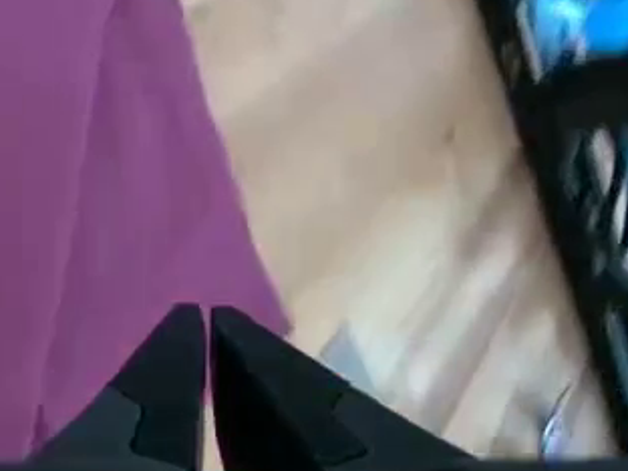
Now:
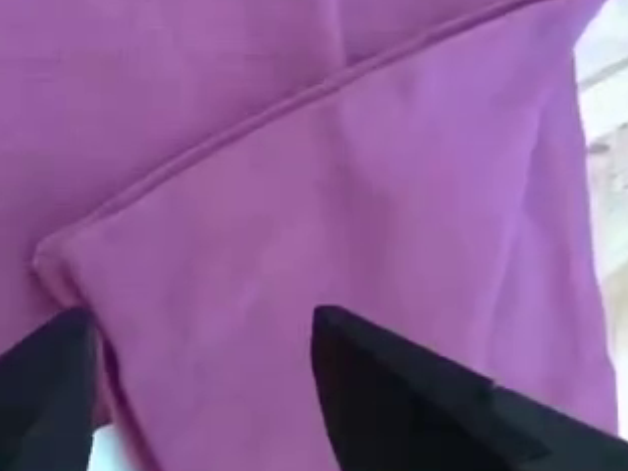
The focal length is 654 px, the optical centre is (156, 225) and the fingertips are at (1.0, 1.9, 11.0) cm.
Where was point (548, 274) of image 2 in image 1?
[164, 114]
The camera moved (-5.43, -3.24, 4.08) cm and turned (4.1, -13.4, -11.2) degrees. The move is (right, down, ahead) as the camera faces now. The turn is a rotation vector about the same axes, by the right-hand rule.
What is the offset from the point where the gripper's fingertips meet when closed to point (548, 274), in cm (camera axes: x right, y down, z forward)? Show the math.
Match in image 1: (164, 114)
Lens distortion: small
With the camera's turn undone = (164, 114) rotated by (-4.1, 13.4, 11.2) degrees = (336, 178)
Shift in x = 336 − 548 = -212 px
Pixels from centre = 336 − 156 = 180 px
Depth = (focal length × move right − pixels from centre × move ahead) / shift = (654 × (-5.43) − 180 × 4.08) / (-212) = (-3551.22 − 734.4) / (-212) = -4285.62 / (-212) = 20.2 cm
Right of the camera = (x − centre x) × depth / focal length = (548 − 156) × 20.2 / 654 = 12.1 cm
Down from the camera = (y − centre y) × depth / focal length = (274 − 225) × 20.2 / 654 = 1.5 cm
From the fingertips = (right, down, depth) − fingertips = (12.1, 1.5, 20.2) − (1.0, 1.9, 11.0) = (11.1, -0.4, 9.2) cm
Would closing now pinch that exact spot? no
